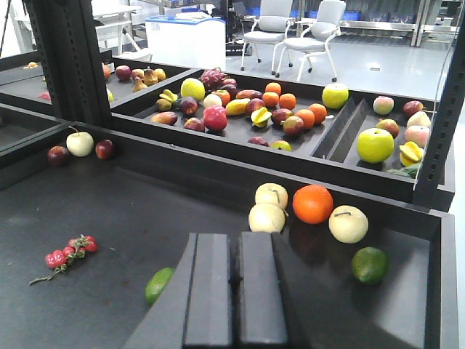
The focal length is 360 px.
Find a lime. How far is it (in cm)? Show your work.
Position in the image: (370, 262)
Endpoints: (370, 246), (370, 283)
Size in pixels = 283 − 246 = 37 px
Physical size ≈ 7.0 cm
Depth = focal length × physical size ÷ size in pixels = 360 × 7.0 ÷ 37 = 68.1 cm
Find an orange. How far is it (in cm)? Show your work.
Position in the image: (312, 201)
Endpoints: (293, 204), (333, 204)
Size in pixels = 333 − 293 = 40 px
Physical size ≈ 9.0 cm
Depth = focal length × physical size ÷ size in pixels = 360 × 9.0 ÷ 40 = 81.0 cm
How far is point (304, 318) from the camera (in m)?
0.07
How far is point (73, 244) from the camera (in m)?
0.74
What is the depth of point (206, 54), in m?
3.23
